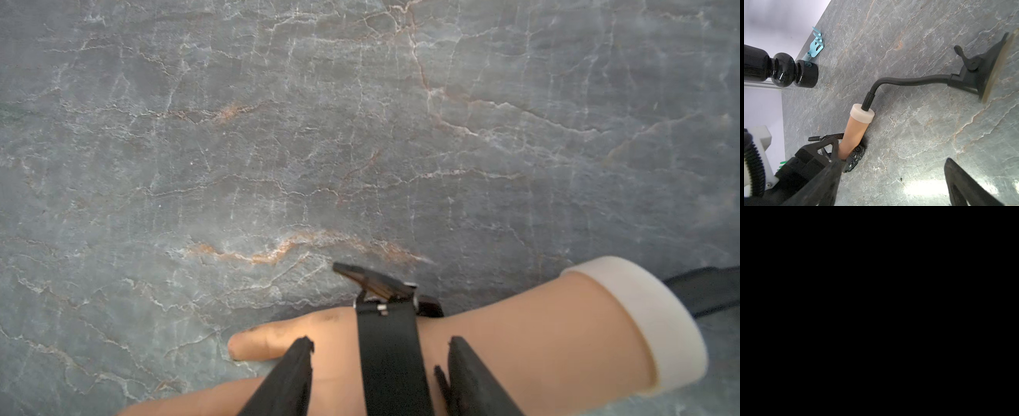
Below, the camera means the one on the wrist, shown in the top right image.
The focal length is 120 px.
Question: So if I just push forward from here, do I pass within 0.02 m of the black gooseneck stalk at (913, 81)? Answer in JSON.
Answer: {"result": false}

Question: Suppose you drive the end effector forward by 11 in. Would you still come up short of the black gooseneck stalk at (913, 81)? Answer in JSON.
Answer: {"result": false}

